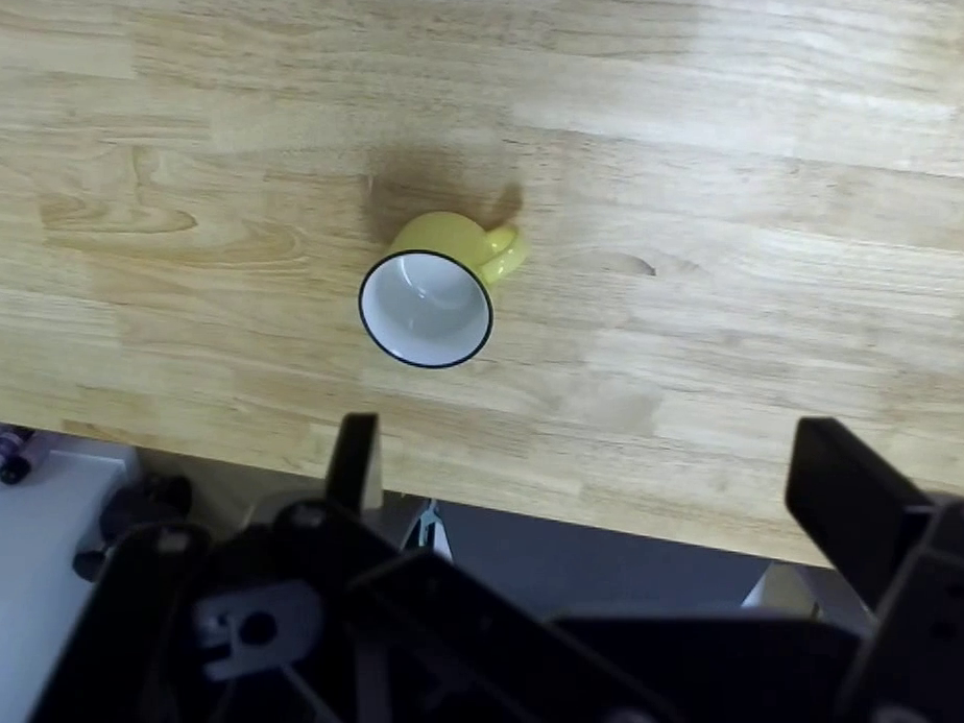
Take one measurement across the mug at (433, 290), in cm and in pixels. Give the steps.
Real span ≈ 11.5 cm
Opposite edges: (401, 360), (467, 218)
Apparent span = √((467 − 401)² + (360 − 218)²) = 157 px
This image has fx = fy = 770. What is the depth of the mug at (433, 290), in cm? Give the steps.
Depth = focal length × real span / apparent span = 770 × 11.5 / 157 = 56.4 cm
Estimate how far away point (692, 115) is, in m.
0.52
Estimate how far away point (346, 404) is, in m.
0.71
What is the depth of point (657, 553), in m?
1.06
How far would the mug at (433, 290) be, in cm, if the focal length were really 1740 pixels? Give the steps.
Depth = focal length × real span / apparent span = 1740 × 11.5 / 157 = 127.5 cm
